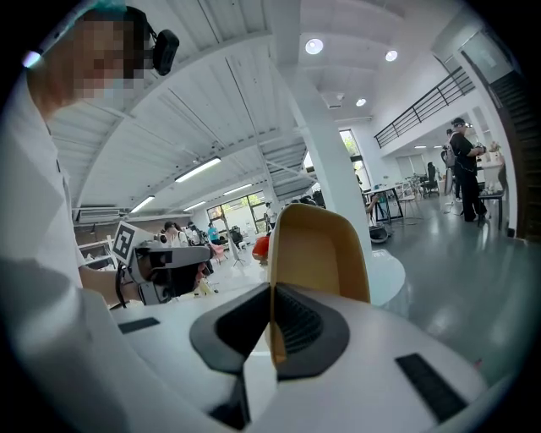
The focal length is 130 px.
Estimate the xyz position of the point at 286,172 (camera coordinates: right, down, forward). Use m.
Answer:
(0.244, -0.771, 2.066)

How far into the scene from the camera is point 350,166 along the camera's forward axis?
0.873m

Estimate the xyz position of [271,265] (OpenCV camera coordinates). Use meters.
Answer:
(-0.001, 0.041, 0.108)

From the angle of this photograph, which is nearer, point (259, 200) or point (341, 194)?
point (341, 194)

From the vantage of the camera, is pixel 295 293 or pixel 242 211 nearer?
pixel 295 293

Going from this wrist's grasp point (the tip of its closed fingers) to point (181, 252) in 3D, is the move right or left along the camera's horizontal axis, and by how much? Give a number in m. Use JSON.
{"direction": "left", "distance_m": 0.131}

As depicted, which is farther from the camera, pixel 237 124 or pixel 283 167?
pixel 237 124

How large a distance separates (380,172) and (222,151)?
7295 millimetres

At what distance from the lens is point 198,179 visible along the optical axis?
140.32 inches

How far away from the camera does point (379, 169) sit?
5.227 metres

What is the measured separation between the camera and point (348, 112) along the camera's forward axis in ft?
14.108

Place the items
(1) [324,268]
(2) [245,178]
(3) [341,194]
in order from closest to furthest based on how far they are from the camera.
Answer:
(1) [324,268] → (3) [341,194] → (2) [245,178]

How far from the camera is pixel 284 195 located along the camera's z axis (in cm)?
231.6

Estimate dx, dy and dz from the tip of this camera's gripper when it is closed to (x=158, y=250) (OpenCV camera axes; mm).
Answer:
(-160, -6, 41)

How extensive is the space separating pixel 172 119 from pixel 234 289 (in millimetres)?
3098

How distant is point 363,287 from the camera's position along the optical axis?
0.131 m

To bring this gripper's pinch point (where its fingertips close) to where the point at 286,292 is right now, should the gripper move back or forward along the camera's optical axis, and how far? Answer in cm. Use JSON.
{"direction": "back", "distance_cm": 2.0}

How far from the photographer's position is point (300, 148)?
5.002ft

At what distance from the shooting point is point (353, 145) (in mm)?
5560

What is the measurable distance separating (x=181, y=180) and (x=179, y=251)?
3214 mm

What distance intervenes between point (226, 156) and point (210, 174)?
125.2 cm

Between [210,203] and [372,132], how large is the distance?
29.904ft

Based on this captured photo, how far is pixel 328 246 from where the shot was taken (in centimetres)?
16.3

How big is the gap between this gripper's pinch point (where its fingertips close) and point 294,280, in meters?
0.052

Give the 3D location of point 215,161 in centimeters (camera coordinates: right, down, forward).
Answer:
(-116.8, -119.2, 237.6)

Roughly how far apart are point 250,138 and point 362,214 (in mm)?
2683

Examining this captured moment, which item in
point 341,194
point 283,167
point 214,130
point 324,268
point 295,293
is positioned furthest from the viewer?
point 214,130
